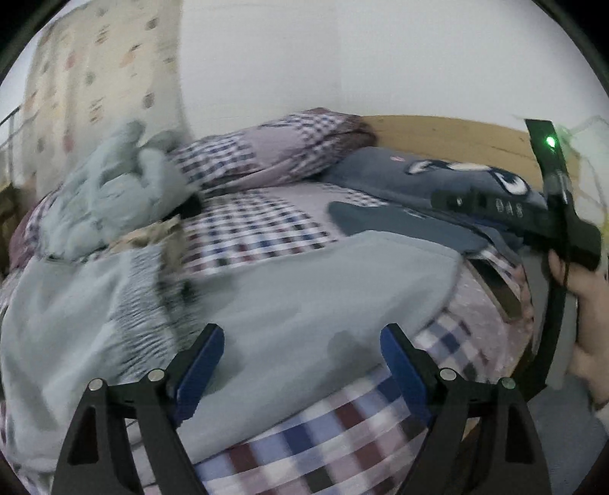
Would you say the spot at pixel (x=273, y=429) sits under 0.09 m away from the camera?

no

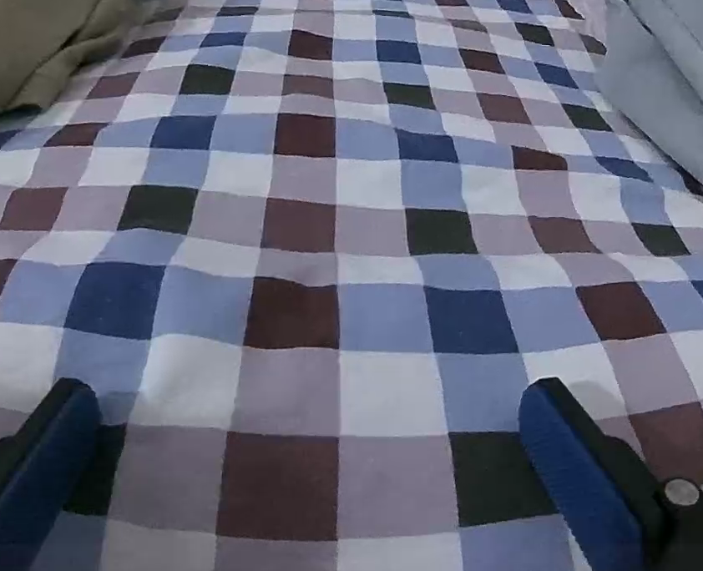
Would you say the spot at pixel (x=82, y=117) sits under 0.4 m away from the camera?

yes

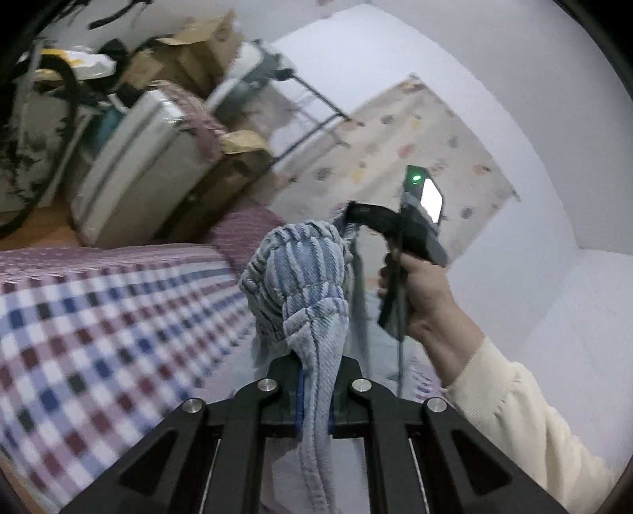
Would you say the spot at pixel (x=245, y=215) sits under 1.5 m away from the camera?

yes

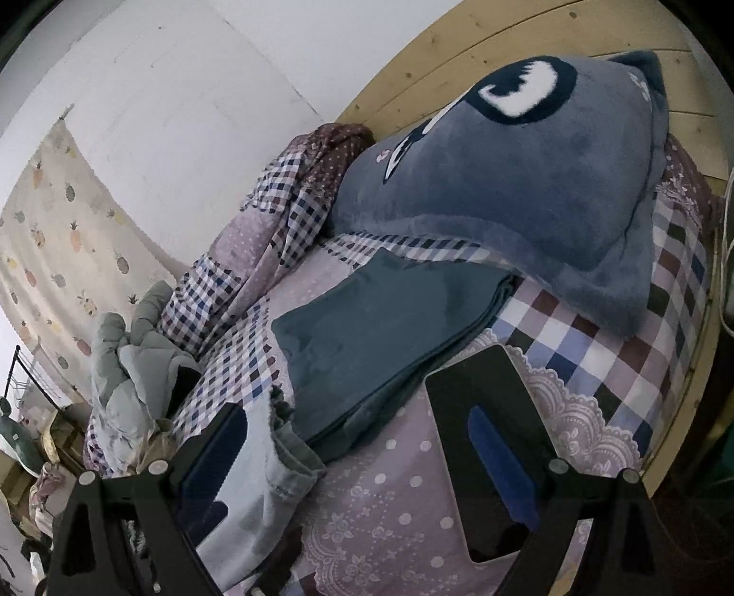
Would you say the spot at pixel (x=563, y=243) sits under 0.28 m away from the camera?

yes

